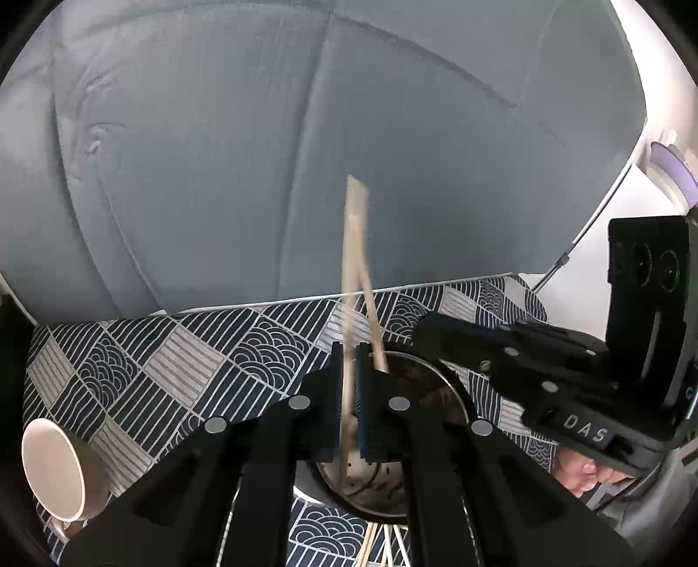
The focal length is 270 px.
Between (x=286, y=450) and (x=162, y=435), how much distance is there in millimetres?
245

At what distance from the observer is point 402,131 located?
19.6 cm

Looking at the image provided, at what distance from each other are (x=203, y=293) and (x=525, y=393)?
12.02 inches

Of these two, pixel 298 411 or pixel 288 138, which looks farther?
pixel 288 138

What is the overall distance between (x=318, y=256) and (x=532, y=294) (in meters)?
0.562

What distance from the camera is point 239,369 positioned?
271mm

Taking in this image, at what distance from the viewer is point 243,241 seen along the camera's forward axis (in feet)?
0.784

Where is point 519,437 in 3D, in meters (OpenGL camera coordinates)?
(0.265, -0.237, -0.300)

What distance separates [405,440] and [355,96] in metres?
0.203

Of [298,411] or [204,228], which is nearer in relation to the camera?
[298,411]

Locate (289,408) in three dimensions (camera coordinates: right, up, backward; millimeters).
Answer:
(-18, -39, -76)

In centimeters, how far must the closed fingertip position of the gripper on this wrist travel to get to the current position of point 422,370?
6.1

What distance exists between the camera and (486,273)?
0.502 metres

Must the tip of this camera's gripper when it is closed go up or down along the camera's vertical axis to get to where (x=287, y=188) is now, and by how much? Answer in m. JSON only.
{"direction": "up", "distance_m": 0.114}

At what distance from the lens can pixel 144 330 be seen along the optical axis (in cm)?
25.3

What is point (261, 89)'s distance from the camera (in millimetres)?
135

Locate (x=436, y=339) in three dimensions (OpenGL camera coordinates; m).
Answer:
(0.042, -0.027, -0.122)

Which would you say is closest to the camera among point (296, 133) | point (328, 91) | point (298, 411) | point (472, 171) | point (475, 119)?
point (298, 411)

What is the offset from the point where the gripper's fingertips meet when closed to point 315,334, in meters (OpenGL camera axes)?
(-0.040, -0.028, -0.200)

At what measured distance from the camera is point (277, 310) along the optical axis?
33.4 centimetres

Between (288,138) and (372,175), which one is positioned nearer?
(288,138)

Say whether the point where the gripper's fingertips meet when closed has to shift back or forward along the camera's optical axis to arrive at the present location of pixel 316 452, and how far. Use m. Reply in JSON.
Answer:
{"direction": "back", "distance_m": 0.065}

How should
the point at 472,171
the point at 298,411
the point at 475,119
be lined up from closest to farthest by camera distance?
the point at 298,411
the point at 475,119
the point at 472,171

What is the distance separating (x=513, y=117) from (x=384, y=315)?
31.1 centimetres

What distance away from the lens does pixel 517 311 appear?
49.7 centimetres

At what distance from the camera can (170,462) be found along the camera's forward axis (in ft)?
0.153

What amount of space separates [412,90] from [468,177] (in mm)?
132
